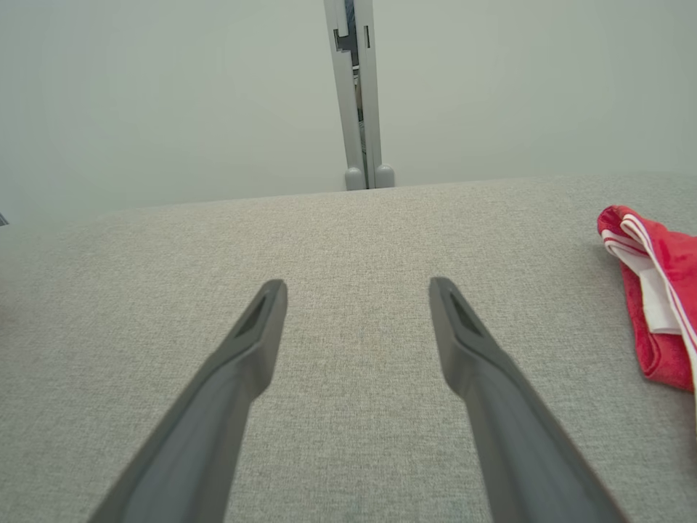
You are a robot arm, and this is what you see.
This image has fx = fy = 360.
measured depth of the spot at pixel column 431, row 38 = 63.9 centimetres
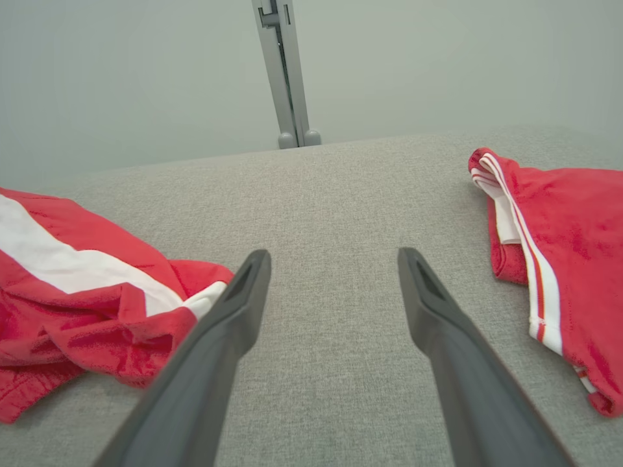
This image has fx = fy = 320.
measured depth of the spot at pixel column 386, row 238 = 27.5 centimetres
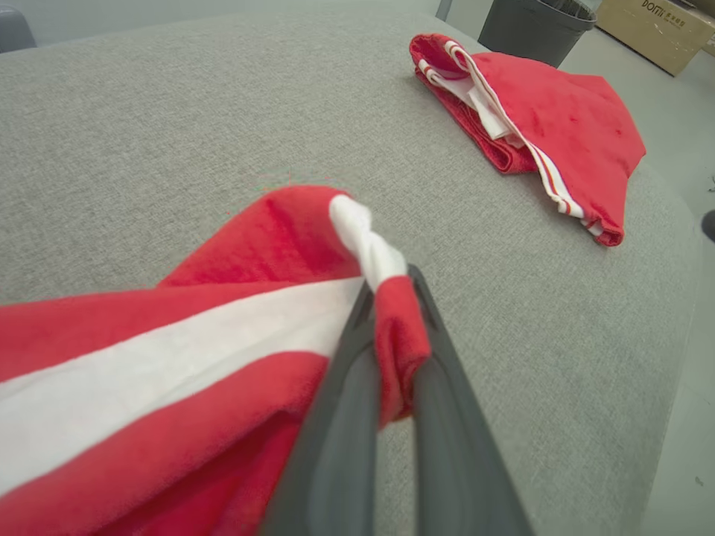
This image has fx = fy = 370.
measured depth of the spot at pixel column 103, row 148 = 19.5 centimetres
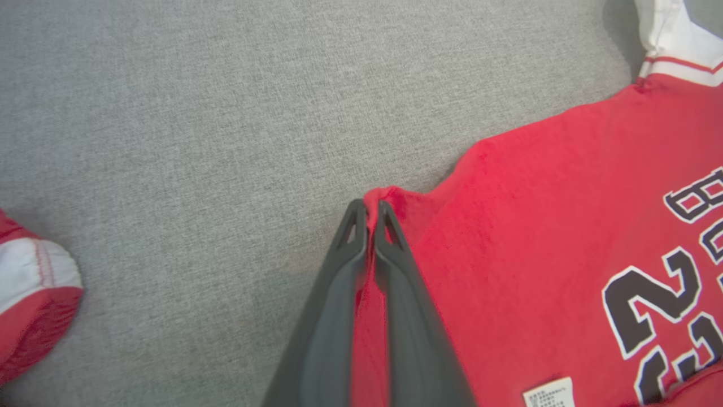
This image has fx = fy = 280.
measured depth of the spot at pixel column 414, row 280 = 7.0 centimetres
